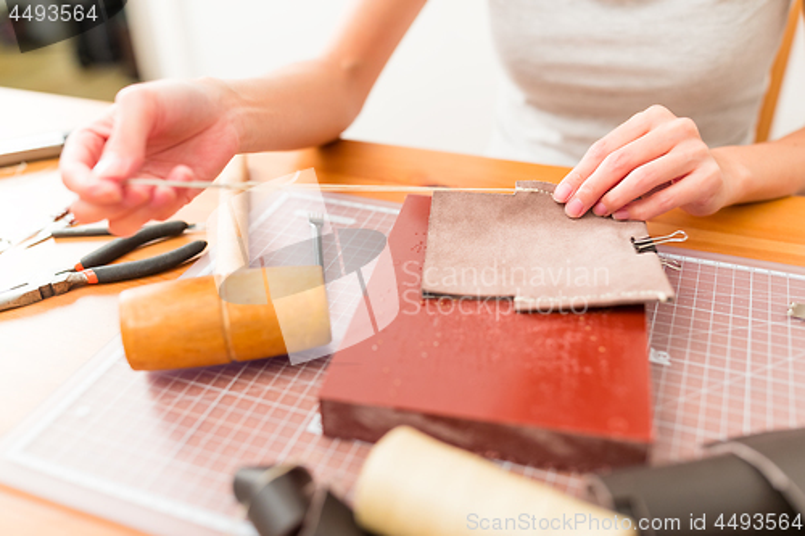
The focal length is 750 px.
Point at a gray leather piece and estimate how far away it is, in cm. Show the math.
Pixel: (535, 255)
Endpoints: (429, 235), (664, 274)
Size in the image = √((664 − 429)² + (274 − 235)²) = 238 px
Real size ≈ 12.7 cm
Depth = focal length × real size / size in the image = 750 × 12.7 / 238 = 40.0 cm
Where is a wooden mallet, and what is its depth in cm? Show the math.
Pixel: (226, 303)
Endpoints: (123, 340), (321, 269)
Size in the image = √((321 − 123)² + (340 − 269)²) = 210 px
Real size ≈ 10.3 cm
Depth = focal length × real size / size in the image = 750 × 10.3 / 210 = 36.8 cm
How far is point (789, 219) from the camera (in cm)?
49.2
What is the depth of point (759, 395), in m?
0.356
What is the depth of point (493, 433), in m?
0.318
